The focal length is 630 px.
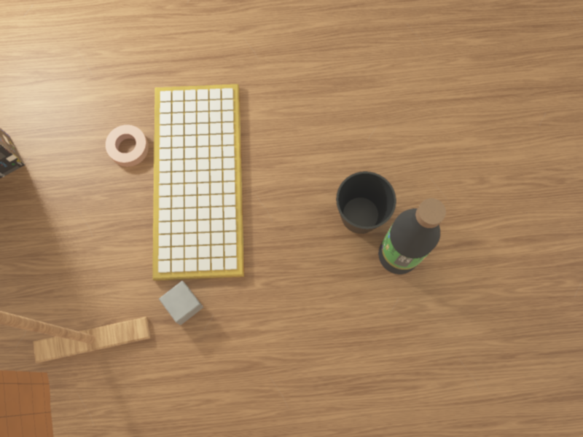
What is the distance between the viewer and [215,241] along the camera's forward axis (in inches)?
35.73

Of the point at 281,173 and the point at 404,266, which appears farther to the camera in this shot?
the point at 281,173

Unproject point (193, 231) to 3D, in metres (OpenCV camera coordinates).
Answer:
(-0.142, 0.020, 0.913)

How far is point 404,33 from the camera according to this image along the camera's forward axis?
1.013 metres

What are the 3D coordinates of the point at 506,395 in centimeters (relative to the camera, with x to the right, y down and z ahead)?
(29.5, 24.3, 86.6)

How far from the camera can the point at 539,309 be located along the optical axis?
0.896m

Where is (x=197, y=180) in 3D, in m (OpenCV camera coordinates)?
(-0.140, -0.057, 0.935)

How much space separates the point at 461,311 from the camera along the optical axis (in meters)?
0.896

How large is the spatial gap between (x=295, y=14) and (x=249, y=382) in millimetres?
580

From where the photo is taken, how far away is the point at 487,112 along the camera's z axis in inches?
38.43

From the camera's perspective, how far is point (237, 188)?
36.67 inches

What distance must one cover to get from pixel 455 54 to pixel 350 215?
317 mm

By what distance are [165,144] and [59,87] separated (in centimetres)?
20.4

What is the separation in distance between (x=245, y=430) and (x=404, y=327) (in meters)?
0.261

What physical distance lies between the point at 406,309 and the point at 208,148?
37.4cm

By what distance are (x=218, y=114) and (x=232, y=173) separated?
9.7 centimetres

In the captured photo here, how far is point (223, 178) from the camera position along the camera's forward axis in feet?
3.069

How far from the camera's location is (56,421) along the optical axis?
86.0 cm

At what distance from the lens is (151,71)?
3.272ft

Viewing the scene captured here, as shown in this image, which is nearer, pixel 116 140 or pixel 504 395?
pixel 504 395

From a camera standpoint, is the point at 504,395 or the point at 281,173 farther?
the point at 281,173
